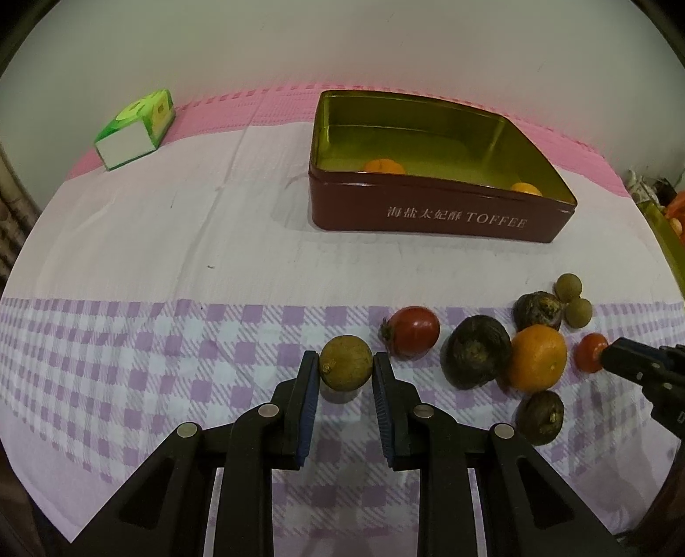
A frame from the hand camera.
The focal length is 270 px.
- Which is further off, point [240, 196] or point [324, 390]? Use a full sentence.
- In terms of distance to the camera, between point [240, 196] and point [324, 390] the larger belongs to point [240, 196].
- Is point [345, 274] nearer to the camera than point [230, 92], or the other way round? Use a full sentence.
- Looking at point [230, 92] and point [345, 274], the camera sits closer to point [345, 274].
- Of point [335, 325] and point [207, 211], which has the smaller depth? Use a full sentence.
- Of point [335, 325] and point [207, 211], the shallower in depth is point [335, 325].
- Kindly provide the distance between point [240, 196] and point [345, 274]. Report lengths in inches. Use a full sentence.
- Measured point to point, point [240, 196] and point [345, 274] are 4.8 inches apart.
